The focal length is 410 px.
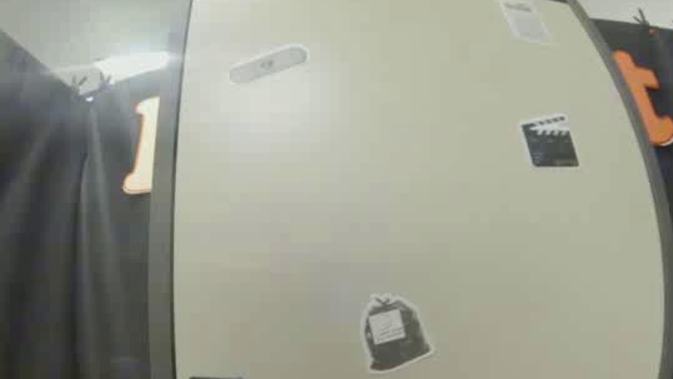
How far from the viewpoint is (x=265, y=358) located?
211mm

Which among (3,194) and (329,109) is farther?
(3,194)

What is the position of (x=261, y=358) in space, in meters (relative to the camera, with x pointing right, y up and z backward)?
(-0.041, -0.109, -0.210)

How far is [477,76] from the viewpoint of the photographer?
283 millimetres

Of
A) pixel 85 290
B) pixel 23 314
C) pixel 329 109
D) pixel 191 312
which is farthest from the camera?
pixel 85 290

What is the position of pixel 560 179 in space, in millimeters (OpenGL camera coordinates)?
(155, 14, -255)

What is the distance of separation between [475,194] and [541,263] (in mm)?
66

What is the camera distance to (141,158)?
917mm

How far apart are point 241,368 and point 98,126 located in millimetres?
1025

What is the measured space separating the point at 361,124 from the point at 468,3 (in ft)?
0.610

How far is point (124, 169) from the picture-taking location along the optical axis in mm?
918

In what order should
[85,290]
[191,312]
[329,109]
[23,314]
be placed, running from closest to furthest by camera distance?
1. [191,312]
2. [329,109]
3. [23,314]
4. [85,290]

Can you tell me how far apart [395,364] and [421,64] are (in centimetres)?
23.2

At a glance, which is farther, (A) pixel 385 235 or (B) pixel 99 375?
(B) pixel 99 375

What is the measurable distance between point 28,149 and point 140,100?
1.246 feet

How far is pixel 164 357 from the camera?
8.15 inches

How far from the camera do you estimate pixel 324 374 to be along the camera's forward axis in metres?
0.209

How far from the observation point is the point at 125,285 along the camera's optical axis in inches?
31.17

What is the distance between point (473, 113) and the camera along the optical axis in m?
0.271

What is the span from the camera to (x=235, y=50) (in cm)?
28.7

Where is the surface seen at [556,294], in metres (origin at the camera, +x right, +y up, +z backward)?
(0.143, -0.070, -0.228)

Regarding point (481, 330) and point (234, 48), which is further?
point (234, 48)

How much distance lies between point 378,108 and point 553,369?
225 mm
